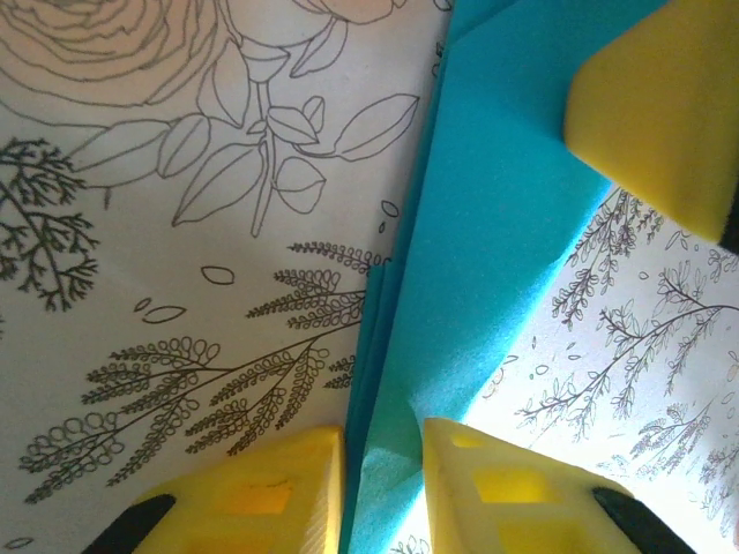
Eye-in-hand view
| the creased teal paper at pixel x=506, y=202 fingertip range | 57 millimetres |
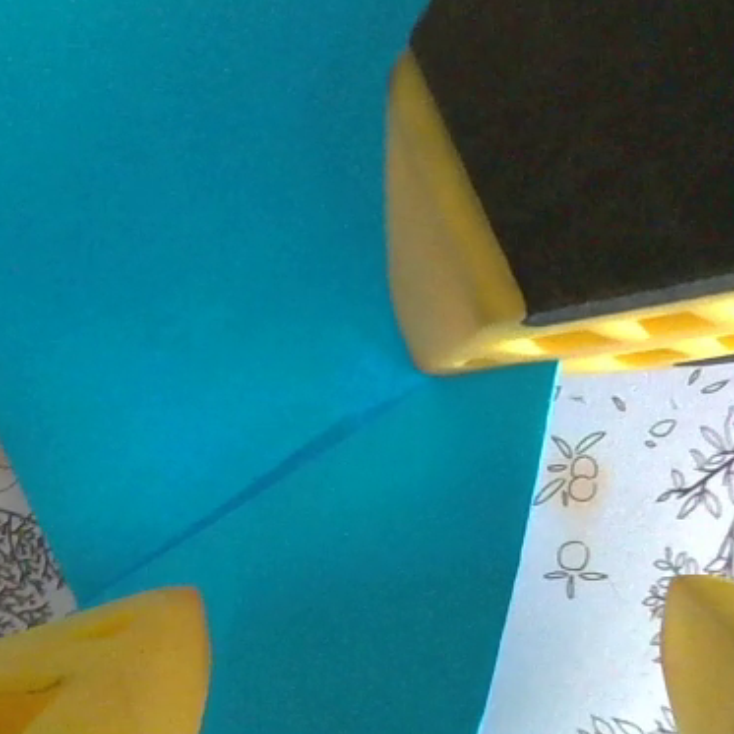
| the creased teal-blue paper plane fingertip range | 89 millimetres |
